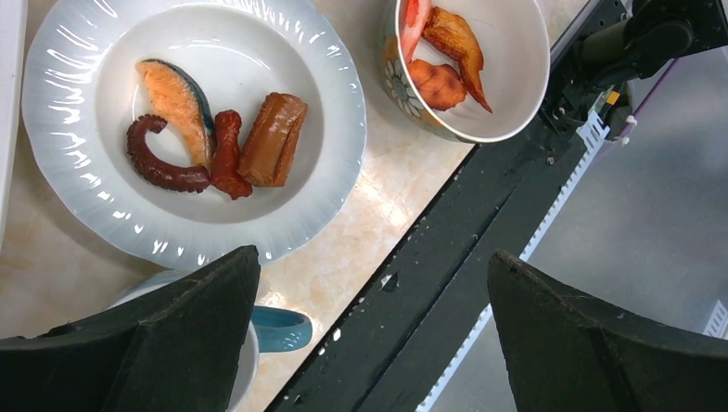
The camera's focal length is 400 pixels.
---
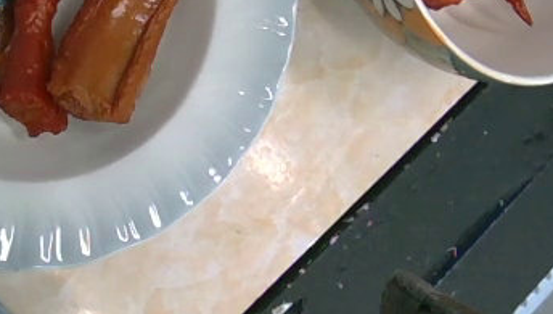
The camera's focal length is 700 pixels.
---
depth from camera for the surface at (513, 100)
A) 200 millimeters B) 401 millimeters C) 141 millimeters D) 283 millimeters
B
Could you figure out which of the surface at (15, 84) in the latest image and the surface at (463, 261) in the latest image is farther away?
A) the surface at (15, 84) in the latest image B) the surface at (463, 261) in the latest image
B
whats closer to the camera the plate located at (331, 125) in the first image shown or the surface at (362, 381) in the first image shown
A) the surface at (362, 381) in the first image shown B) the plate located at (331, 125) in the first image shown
B
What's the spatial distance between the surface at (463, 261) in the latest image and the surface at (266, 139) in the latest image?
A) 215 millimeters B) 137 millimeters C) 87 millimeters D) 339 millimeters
B
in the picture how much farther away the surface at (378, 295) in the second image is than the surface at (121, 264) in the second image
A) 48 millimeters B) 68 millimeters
B
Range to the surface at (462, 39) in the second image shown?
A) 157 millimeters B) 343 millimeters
B
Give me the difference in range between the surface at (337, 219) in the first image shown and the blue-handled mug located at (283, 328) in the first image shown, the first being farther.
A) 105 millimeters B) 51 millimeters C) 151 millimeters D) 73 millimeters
A
